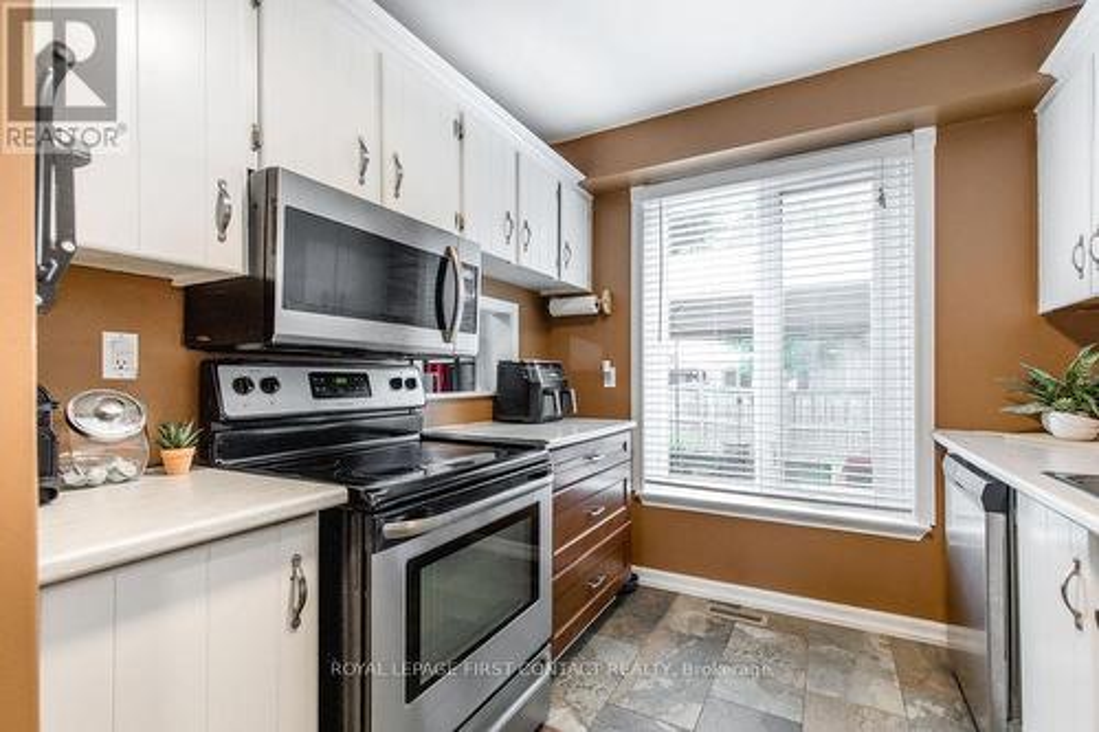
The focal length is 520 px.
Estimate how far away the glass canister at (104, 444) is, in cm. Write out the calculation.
Edges: (103, 388), (103, 485)
True size ~ 22.8 cm
Size in pixels = 485 - 388 = 97 px
Distance from the camera = focal length * true size / size in pixels = 520 * 22.8 / 97 = 122.2 cm
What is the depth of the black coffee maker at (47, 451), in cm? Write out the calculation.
Edges: (46, 388), (48, 503)
True size ~ 22.6 cm
Size in pixels = sqrt((48 - 46)**2 + (503 - 388)**2) = 115 px
Distance from the camera = focal length * true size / size in pixels = 520 * 22.6 / 115 = 102.2 cm
